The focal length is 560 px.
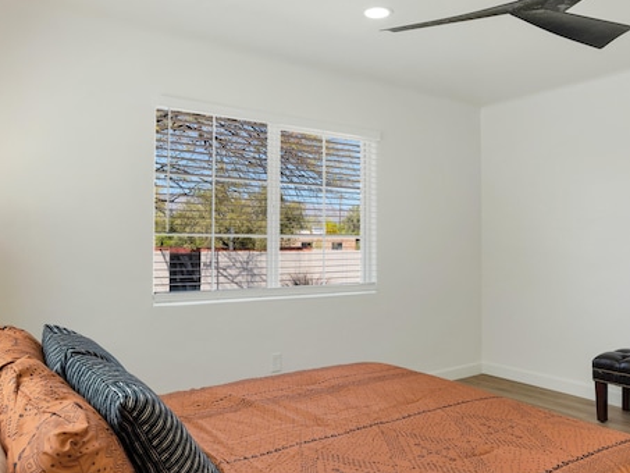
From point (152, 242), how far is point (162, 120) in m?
0.81

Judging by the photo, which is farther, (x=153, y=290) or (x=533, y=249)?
(x=533, y=249)

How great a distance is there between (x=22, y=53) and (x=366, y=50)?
2117mm

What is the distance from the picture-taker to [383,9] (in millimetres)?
3163

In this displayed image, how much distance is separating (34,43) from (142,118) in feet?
2.27

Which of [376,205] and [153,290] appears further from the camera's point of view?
[376,205]

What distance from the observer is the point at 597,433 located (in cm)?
184

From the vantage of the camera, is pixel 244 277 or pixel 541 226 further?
pixel 541 226

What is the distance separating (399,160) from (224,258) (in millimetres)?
1800

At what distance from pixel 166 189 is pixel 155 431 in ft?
8.93

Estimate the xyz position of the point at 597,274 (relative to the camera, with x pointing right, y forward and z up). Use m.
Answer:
(2.31, 4.44, -0.31)

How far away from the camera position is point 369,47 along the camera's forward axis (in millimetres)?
3823

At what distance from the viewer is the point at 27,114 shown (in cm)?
319

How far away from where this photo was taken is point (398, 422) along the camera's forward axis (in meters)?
1.97

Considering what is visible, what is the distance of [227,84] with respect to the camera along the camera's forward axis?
3887 mm

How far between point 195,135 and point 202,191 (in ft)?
1.23

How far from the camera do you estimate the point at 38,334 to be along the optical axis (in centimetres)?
322

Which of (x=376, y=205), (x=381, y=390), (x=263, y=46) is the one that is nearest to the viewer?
(x=381, y=390)

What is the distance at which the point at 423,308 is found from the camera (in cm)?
488

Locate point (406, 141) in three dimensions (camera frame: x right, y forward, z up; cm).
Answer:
(80, 482, 83)

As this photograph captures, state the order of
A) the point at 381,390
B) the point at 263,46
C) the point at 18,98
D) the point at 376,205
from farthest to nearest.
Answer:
the point at 376,205 → the point at 263,46 → the point at 18,98 → the point at 381,390

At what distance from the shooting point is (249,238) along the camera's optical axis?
4.02m

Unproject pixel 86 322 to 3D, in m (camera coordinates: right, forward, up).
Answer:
(-1.34, 3.33, -0.50)
